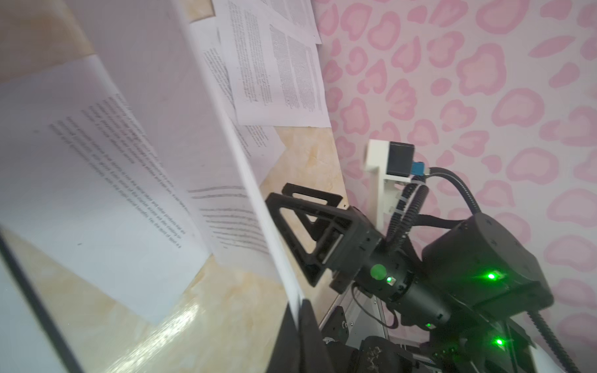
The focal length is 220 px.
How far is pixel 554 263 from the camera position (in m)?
0.455

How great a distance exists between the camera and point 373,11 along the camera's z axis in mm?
510

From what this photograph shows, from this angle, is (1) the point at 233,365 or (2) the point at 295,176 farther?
(2) the point at 295,176

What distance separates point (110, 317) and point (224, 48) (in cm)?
32.5

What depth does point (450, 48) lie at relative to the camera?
457mm

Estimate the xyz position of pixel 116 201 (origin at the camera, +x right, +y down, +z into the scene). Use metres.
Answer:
(-0.166, 0.012, 0.201)

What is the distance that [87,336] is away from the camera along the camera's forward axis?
0.579 ft

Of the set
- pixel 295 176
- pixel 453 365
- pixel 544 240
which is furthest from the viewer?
pixel 544 240

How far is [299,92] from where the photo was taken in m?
0.465

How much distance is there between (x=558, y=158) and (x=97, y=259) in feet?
2.298

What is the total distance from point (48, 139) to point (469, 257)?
345mm

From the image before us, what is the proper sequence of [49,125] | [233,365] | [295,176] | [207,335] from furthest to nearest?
[295,176] > [233,365] > [207,335] > [49,125]

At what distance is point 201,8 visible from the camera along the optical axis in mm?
300

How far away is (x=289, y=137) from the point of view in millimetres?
419

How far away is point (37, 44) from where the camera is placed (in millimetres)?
174

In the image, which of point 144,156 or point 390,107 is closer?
point 144,156

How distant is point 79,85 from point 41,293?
15.8cm

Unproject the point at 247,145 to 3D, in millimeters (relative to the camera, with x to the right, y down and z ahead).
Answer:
(-78, -58, 333)

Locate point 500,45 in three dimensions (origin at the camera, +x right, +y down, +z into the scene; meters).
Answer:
(0.380, -0.249, 0.418)

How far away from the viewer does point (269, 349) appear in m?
0.319

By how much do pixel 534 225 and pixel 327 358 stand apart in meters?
0.616

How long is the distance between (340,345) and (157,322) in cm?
30.2

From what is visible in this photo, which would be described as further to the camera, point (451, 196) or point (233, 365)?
point (451, 196)
